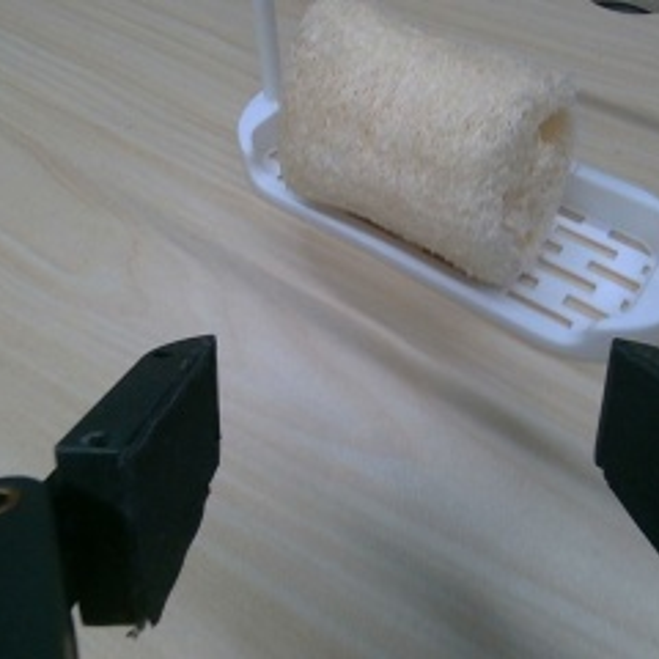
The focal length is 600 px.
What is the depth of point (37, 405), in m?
0.172
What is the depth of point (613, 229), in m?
0.203
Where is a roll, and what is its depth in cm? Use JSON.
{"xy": [426, 119], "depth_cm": 15.3}
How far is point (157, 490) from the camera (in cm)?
7.3
